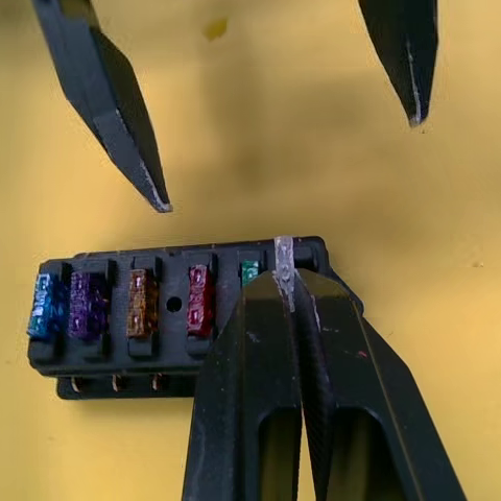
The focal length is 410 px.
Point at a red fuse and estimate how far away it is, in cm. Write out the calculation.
Position in the image: (201, 287)
Edges: (200, 265), (200, 337)
Apparent span = 337 - 265 = 72 px
Actual span ≈ 2.2 cm
Depth = focal length × actual span / apparent span = 410 × 2.2 / 72 = 12.5 cm
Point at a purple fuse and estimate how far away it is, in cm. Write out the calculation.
Position in the image: (90, 297)
Edges: (86, 340), (91, 274)
Apparent span = √((91 - 86)² + (340 - 274)²) = 66 px
Actual span ≈ 2.1 cm
Depth = focal length × actual span / apparent span = 410 × 2.1 / 66 = 13.0 cm
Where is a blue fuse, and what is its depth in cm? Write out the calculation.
Position in the image: (48, 318)
Edges: (44, 339), (56, 275)
Apparent span = √((56 - 44)² + (339 - 275)²) = 65 px
Actual span ≈ 2.0 cm
Depth = focal length × actual span / apparent span = 410 × 2.0 / 65 = 12.6 cm
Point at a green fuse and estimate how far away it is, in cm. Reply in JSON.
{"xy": [251, 266], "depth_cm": 12.5}
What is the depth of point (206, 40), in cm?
18.4
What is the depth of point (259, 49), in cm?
17.8
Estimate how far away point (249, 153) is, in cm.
16.3
